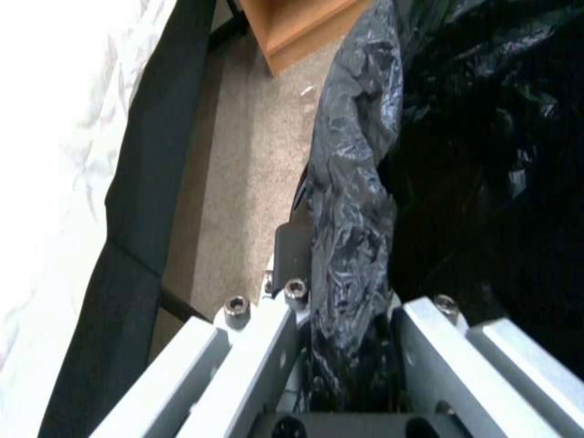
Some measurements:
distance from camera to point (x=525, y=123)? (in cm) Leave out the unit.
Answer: 16.2
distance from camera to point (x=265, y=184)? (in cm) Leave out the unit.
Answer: 74.8
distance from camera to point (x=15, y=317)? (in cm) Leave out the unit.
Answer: 23.1
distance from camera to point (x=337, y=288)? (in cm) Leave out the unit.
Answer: 8.1
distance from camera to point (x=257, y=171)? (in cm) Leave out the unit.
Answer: 78.5
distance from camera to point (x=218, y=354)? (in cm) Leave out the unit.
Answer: 8.6
